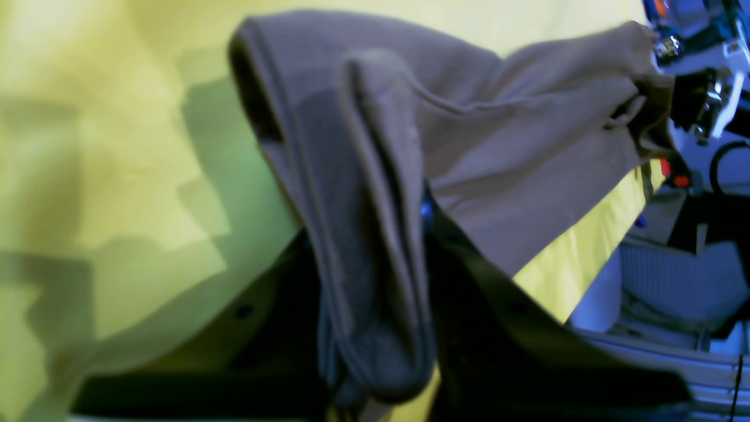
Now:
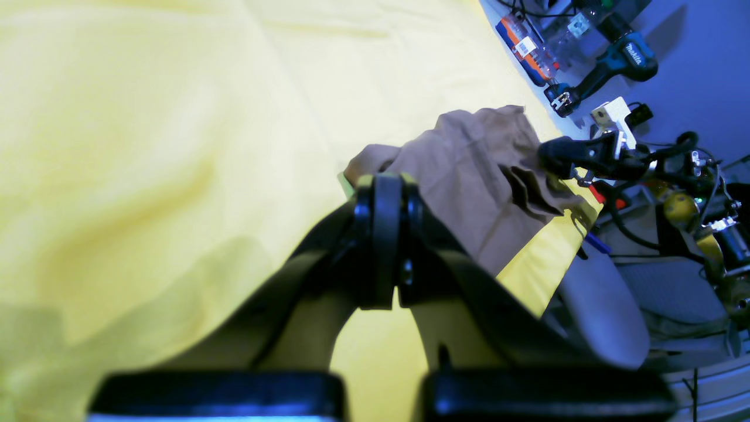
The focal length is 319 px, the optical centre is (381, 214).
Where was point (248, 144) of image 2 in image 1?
out of view
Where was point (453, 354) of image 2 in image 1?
on the gripper
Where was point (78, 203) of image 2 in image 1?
out of view
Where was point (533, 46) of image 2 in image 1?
out of view
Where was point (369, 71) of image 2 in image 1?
out of view
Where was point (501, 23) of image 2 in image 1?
out of view
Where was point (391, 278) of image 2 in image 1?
on the gripper
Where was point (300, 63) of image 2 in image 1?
out of view
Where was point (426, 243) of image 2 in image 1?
on the gripper
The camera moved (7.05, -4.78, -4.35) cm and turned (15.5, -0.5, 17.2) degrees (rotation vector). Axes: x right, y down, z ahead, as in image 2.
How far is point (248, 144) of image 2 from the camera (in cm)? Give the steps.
In image 1: out of view, so can't triangulate
Depth ≈ 22.3 cm
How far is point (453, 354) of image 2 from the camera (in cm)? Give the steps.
In image 1: it moves with the camera, so can't triangulate
Depth ≈ 7.3 cm
